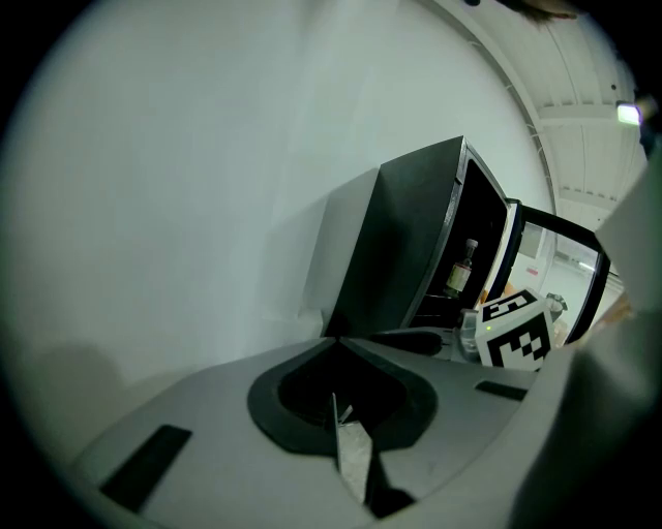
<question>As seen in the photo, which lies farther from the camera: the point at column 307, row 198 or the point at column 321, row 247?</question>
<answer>The point at column 321, row 247.</answer>
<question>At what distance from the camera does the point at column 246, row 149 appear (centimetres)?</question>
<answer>35.5cm.</answer>
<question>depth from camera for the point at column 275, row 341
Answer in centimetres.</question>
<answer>57.0cm.</answer>
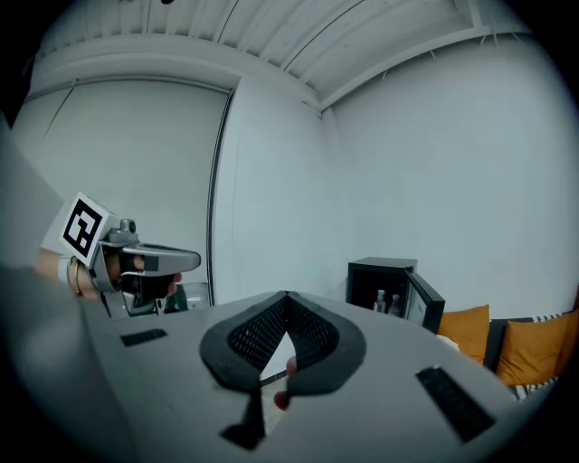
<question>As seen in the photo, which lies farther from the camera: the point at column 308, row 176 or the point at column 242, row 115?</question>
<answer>The point at column 308, row 176.</answer>
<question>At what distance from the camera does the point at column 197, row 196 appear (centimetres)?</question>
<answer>80.8cm.</answer>
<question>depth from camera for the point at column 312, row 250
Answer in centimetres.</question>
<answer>111.4cm.</answer>
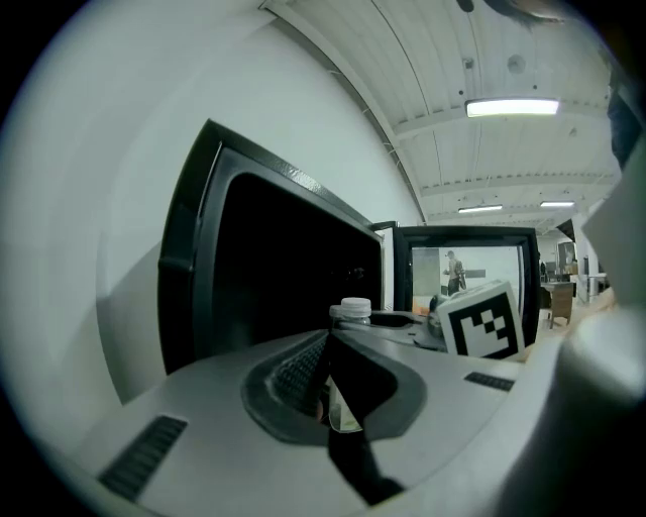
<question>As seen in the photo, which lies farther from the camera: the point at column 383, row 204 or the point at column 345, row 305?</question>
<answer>The point at column 383, row 204.</answer>
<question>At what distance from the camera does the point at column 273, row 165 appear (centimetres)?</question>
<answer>12.9cm.</answer>
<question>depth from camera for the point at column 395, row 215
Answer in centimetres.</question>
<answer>174.7cm.</answer>
